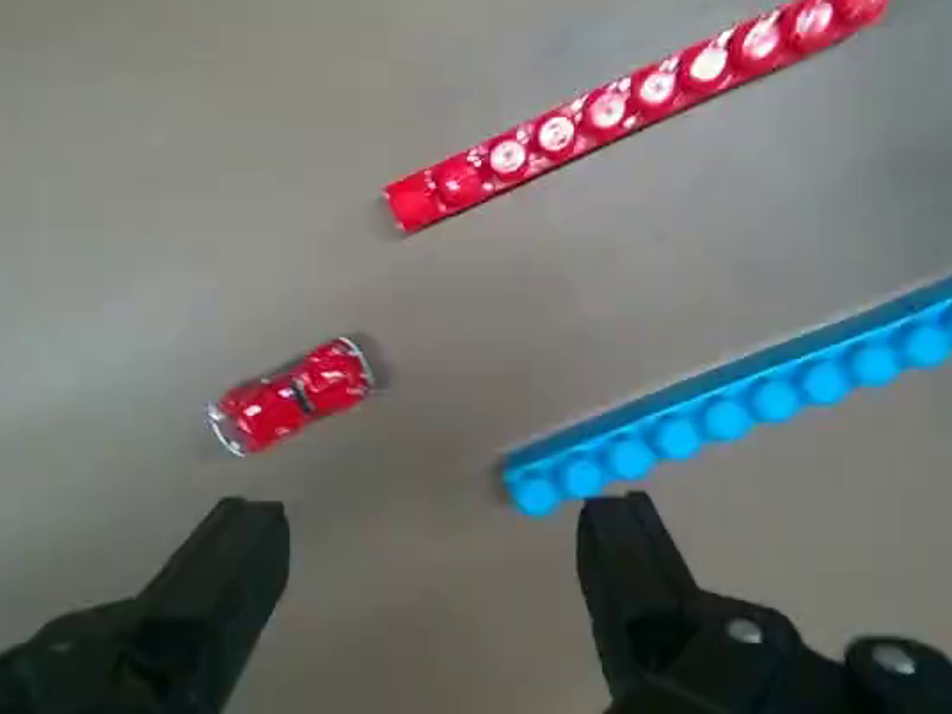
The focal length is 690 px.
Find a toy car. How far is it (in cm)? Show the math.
Location: (292, 391)
Edges: (216, 435), (366, 361)
Size in the image = √((366 - 216)² + (435 - 361)²) = 167 px
True size ≈ 11.6 cm
Depth = focal length · true size / size in the image = 690 · 11.6 / 167 = 47.9 cm
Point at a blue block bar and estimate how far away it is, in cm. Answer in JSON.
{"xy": [775, 391], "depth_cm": 41.6}
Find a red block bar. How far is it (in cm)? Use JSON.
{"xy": [633, 102], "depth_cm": 40.0}
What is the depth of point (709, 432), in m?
0.422
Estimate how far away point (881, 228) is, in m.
0.446
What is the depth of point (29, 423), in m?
0.493
